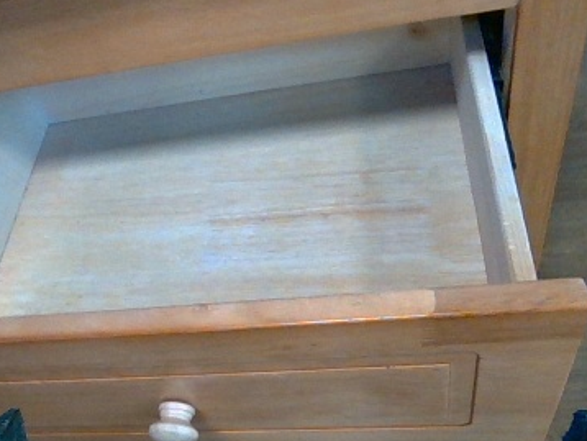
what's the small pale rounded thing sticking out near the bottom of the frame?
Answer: It's a knob for pulling.
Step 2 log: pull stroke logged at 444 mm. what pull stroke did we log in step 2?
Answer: The pull stroke logged in step 2 was 444 mm.
If we only count the gripper's forward direction, how far is the knob near (176, 425) from the fingertips? Tell me briefly.
Answer: 16.8 centimeters along the approach axis.
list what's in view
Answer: open empty wooden drawer, pale knob, wooden furniture frame, gripper tips
gripper to the knob near (176, 425): go left or go right? Tell me briefly.
Answer: Should be left.
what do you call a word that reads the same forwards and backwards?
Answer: It's called a palindrome.
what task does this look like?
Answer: opening or closing a drawer
Looking at the image, is the drawer near (197, 323) situated on the gripper's left or right? Tell me briefly.
Answer: The answer is left.
